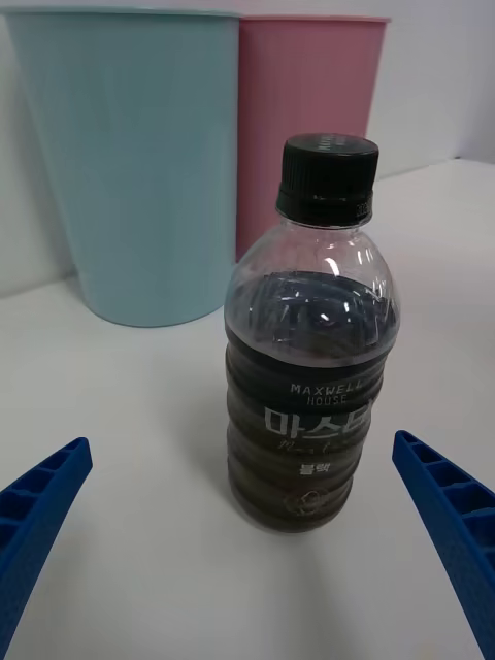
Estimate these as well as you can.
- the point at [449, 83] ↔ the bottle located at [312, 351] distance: 30.6 inches
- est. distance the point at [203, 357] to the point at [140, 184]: 5.4 inches
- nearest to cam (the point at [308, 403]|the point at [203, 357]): the point at [308, 403]
